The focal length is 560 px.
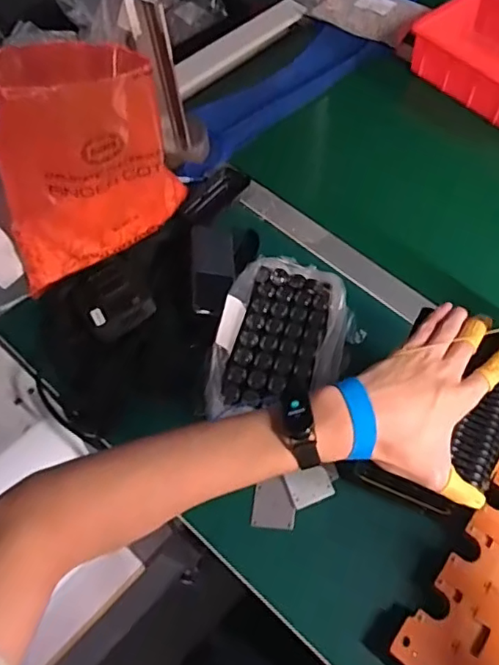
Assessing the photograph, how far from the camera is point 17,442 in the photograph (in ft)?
2.243

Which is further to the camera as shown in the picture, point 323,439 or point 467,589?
point 467,589

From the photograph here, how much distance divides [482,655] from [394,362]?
290 mm

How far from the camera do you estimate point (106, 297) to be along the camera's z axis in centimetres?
67.9

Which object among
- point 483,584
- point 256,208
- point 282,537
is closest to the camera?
point 483,584

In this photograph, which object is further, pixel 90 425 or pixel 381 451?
pixel 90 425

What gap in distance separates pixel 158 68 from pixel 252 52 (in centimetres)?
34.4

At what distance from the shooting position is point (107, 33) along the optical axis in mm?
1189

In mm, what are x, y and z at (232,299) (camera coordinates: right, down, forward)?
(-15, -41, 640)

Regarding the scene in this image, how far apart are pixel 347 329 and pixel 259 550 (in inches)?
10.41

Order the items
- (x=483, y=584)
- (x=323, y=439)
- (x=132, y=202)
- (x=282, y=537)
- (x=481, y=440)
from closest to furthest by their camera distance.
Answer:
(x=323, y=439), (x=481, y=440), (x=483, y=584), (x=282, y=537), (x=132, y=202)

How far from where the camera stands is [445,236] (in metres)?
1.073

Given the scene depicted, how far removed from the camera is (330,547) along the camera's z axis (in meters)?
0.589

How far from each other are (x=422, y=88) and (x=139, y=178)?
1.985 feet

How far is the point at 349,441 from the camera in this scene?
398 mm

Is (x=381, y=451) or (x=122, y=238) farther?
(x=122, y=238)

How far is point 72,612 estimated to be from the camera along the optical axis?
2.509 feet

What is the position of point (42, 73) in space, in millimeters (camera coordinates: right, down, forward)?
(-232, -302, 653)

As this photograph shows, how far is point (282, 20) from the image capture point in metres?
0.986

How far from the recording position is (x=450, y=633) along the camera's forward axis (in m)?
0.519

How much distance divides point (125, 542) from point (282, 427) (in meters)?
0.127

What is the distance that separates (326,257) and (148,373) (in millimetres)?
276

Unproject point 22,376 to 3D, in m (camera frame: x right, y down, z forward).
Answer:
(-0.261, 0.046, 0.721)
